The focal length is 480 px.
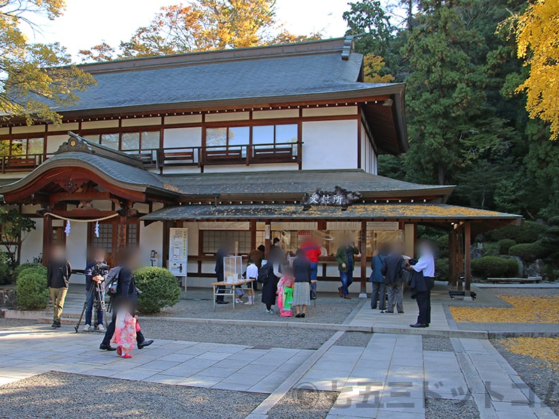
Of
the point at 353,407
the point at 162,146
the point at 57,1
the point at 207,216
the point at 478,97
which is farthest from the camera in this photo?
the point at 478,97

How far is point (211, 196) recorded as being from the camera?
52.5 feet

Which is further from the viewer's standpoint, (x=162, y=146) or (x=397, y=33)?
(x=397, y=33)

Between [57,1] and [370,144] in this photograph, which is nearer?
[57,1]

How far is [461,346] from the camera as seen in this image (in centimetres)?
823

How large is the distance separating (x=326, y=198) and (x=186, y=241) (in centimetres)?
473

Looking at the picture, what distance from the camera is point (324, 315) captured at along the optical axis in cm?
1128

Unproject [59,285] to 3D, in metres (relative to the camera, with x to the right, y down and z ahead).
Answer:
(-4.72, 1.64, 10.10)

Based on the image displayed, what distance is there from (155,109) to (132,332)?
38.9 ft

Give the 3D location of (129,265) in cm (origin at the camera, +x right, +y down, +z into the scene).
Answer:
(-242, 90, 763)

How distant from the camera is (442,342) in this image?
28.5 ft

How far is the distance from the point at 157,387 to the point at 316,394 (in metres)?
1.96

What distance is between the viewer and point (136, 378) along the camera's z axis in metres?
6.18

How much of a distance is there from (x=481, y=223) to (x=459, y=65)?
1775 cm

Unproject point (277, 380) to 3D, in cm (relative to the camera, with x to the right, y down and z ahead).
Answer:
(-2, 224, 620)

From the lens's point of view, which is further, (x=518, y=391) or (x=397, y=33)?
(x=397, y=33)

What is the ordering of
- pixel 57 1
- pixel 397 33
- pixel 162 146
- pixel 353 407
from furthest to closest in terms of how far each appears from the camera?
1. pixel 397 33
2. pixel 162 146
3. pixel 57 1
4. pixel 353 407

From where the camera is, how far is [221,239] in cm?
1683

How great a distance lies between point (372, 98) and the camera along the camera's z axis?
15845 millimetres

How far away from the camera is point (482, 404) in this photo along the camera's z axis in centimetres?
519

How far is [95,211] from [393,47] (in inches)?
1245

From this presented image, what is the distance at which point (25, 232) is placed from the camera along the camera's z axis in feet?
60.2

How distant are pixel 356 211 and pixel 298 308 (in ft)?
14.0
